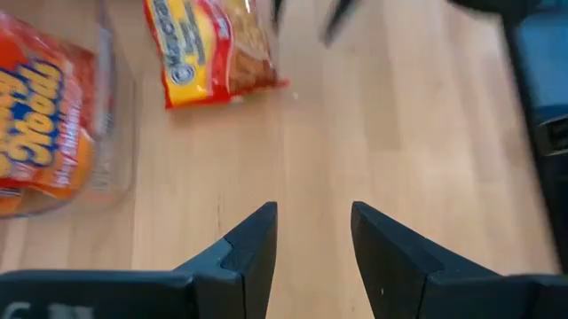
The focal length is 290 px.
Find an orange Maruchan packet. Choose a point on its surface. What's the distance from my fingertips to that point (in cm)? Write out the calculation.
Where the fingertips would meet: pixel (313, 212), depth ≈ 11.0 cm
Orange Maruchan packet: pixel (208, 32), depth ≈ 27.4 cm
Forward = object depth - fingertip depth = 27.4 - 11.0 = 16.4 cm
Right of the fingertips ≈ -8.5 cm
Down from the fingertips ≈ -14.4 cm
Total distance = √(forward² + right² + down²) = √(16.4² + (-8.5)² + (-14.4)²) = 23.4 cm
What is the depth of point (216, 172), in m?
0.283
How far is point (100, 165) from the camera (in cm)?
24.8
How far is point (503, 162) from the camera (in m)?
0.371
